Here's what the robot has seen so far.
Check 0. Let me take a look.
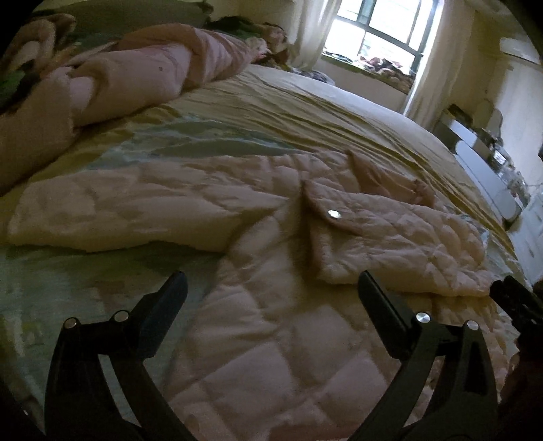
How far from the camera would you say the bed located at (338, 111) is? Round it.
roughly 0.75m
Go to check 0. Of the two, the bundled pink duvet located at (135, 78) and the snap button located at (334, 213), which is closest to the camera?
the snap button
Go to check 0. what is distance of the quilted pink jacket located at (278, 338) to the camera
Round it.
roughly 0.16m
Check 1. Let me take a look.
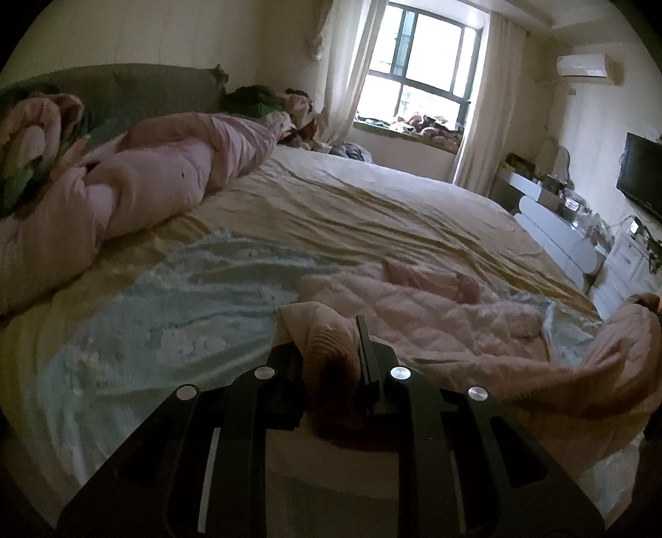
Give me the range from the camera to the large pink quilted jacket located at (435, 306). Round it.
roughly 0.39m
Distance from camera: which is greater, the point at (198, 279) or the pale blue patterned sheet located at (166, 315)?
the point at (198, 279)
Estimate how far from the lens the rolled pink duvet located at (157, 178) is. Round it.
roughly 0.50m
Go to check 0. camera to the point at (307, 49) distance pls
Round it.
roughly 1.76m
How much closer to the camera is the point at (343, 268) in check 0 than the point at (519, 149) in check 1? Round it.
1.93m
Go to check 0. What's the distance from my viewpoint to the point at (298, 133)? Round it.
roughly 0.50m
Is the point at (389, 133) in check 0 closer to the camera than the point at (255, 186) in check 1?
yep
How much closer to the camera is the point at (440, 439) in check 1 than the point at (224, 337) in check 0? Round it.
0.10m
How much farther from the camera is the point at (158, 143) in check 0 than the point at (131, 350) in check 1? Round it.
0.10m
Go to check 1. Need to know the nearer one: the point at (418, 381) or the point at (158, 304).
the point at (418, 381)
